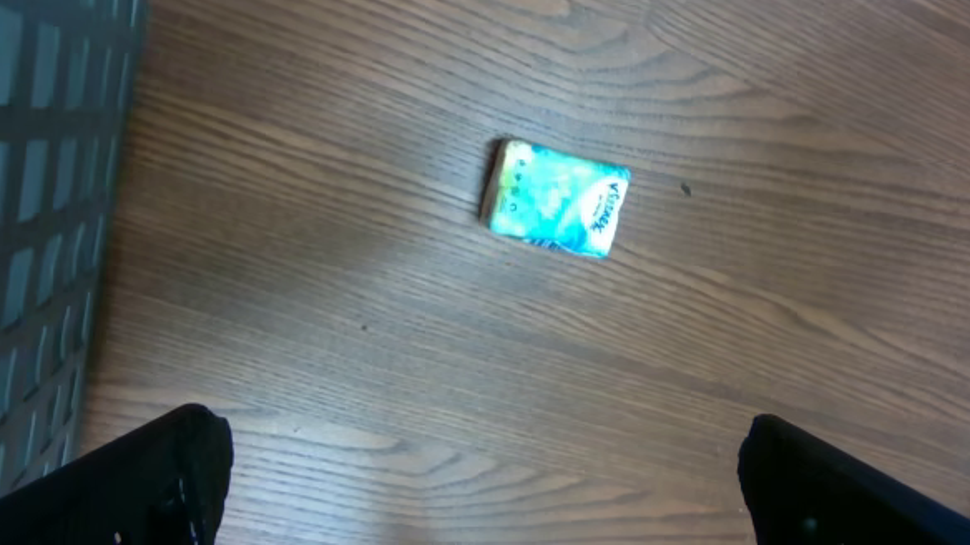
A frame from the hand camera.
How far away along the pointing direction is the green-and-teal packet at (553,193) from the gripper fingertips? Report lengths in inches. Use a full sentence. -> Along where the gripper points, the separation between its tips and the green-and-teal packet at (553,193) is 8.3 in.
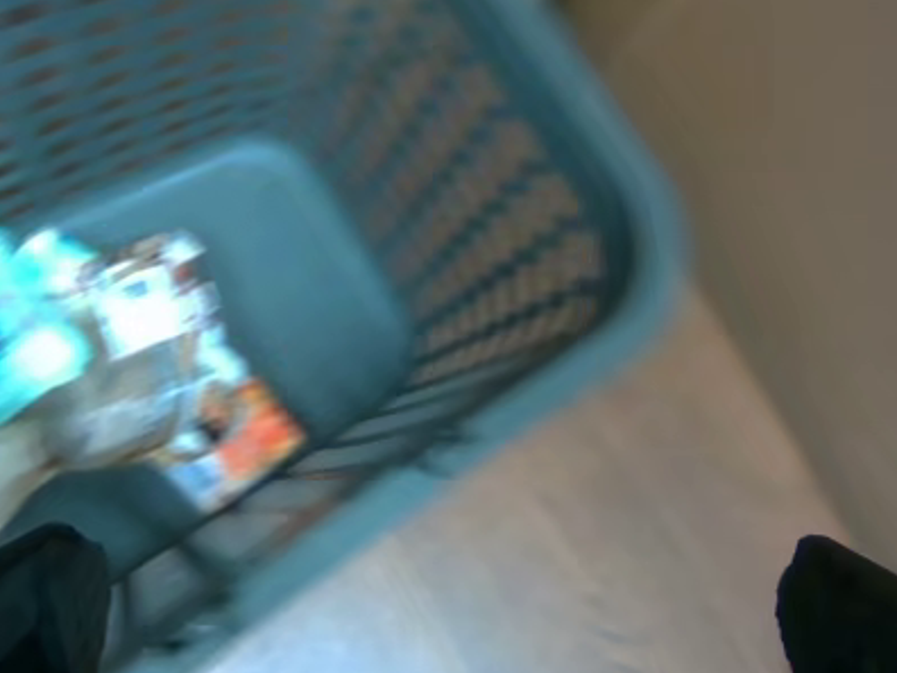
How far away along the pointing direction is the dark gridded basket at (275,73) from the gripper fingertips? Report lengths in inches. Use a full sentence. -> Along where the gripper points, the separation between its tips and the dark gridded basket at (275,73) is 17.2 in.
